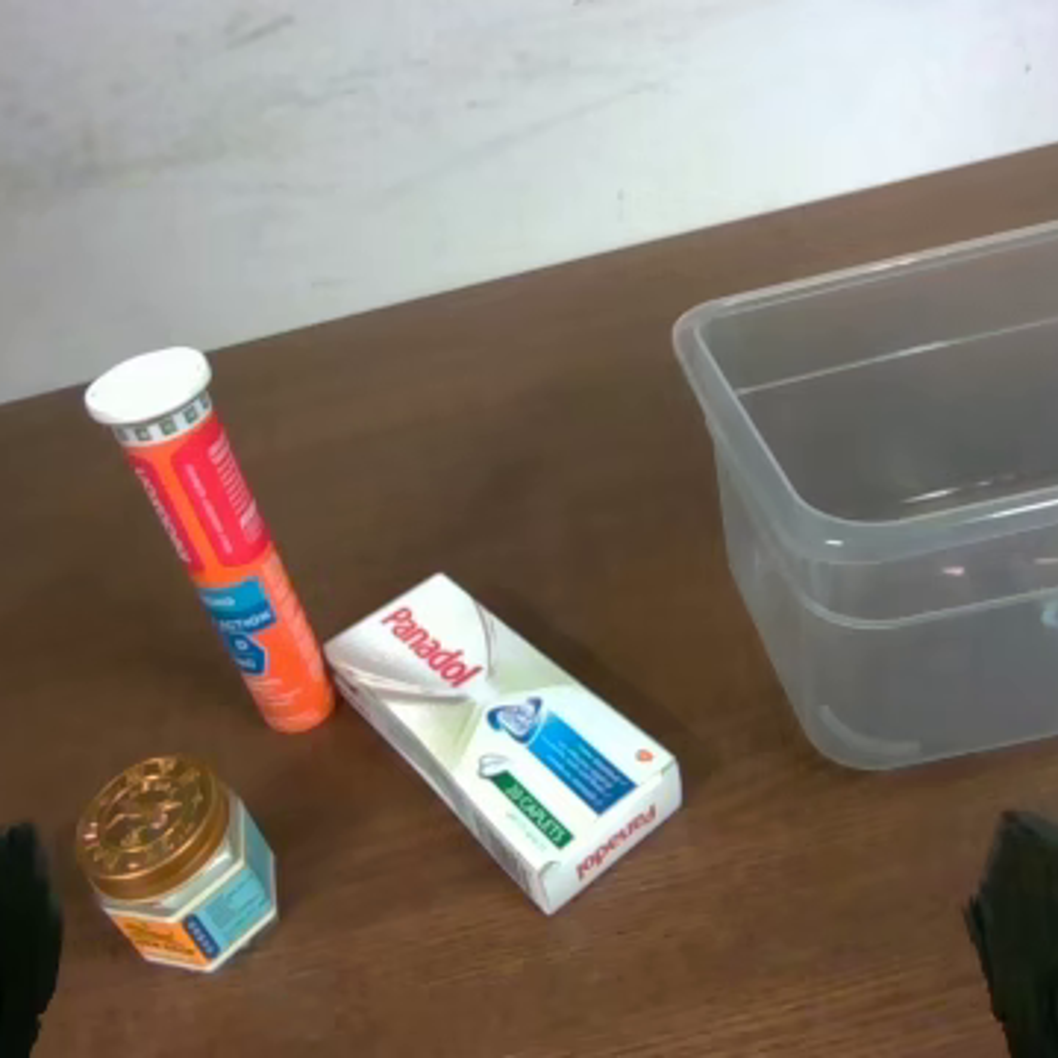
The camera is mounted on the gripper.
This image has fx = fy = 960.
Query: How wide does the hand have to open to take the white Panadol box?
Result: 51 mm
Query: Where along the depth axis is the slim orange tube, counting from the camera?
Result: 255 mm
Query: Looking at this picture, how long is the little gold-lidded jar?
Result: 58 mm
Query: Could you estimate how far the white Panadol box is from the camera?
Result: 267 mm
